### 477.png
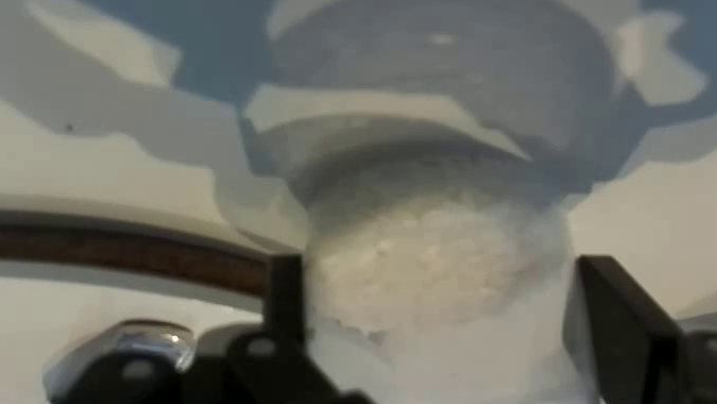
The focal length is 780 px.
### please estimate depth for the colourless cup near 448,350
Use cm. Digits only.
15.7

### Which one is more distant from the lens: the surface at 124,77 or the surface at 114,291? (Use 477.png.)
surface at 114,291

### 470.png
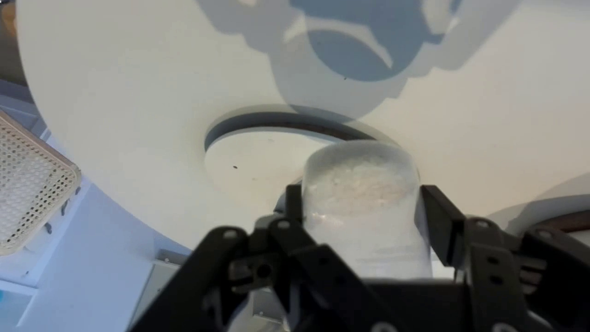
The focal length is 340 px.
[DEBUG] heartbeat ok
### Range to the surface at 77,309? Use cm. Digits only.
193.5

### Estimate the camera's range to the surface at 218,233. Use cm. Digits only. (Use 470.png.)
11.5

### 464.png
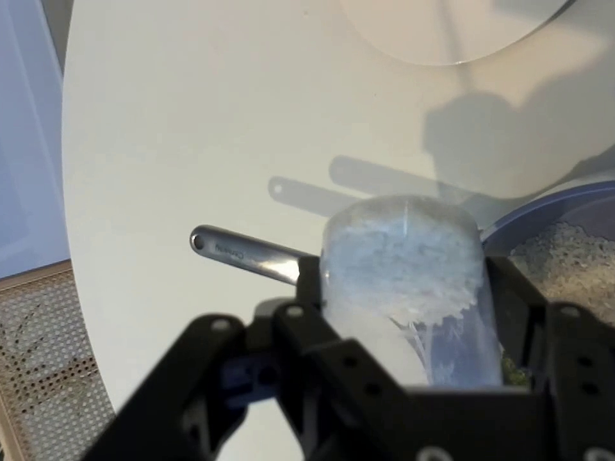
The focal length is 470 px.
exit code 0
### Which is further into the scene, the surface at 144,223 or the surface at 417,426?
surface at 144,223

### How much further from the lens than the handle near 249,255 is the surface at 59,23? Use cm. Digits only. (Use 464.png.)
171.3

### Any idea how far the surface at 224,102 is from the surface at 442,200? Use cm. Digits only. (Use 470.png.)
17.1

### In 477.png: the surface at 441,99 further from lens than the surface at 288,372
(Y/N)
Y

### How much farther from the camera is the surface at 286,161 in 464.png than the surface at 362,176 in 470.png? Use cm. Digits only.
30.8

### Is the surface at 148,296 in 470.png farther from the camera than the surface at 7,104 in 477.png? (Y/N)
Y

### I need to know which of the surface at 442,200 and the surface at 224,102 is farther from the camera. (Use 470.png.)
surface at 224,102

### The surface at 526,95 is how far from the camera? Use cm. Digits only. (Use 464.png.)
32.2

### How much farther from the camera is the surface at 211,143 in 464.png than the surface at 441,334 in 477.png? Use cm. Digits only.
36.7

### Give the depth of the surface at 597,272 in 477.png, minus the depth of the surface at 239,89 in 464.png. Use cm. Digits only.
-32.8

